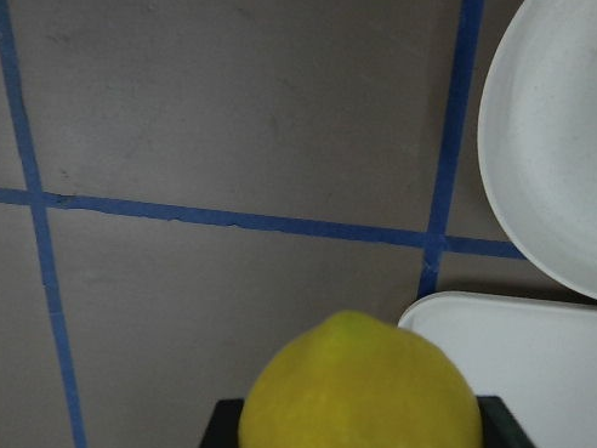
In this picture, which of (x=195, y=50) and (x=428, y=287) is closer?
(x=195, y=50)

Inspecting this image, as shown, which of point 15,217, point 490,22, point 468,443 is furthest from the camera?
point 15,217

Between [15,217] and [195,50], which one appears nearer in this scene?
[195,50]

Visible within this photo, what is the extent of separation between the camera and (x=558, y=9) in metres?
0.247

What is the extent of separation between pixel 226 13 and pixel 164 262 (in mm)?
155

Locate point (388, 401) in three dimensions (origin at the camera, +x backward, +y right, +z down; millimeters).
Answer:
(-115, 19, 36)

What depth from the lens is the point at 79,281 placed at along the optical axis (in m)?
0.368

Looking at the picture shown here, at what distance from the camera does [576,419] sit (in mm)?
351

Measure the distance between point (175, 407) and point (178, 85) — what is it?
0.232 metres

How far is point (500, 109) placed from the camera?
0.264 metres

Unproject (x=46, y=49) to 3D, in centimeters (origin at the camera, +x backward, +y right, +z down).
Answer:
(-30.2, -13.4, -9.3)

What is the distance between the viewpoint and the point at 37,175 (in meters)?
0.337

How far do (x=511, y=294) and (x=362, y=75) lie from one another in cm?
15.4

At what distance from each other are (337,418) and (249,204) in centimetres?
21.9

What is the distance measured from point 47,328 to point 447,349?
0.875 ft

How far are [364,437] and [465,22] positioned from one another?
0.215 meters

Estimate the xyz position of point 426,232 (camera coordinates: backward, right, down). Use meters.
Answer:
(-0.313, 0.072, 0.005)

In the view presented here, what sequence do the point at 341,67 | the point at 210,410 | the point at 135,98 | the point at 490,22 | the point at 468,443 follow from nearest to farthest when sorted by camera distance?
the point at 468,443 → the point at 490,22 → the point at 341,67 → the point at 135,98 → the point at 210,410

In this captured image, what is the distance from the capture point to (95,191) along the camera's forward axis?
13.22 inches

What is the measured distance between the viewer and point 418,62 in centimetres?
27.4

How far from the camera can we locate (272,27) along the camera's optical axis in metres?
0.278

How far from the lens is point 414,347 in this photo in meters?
0.130

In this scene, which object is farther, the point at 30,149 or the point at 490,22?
the point at 30,149
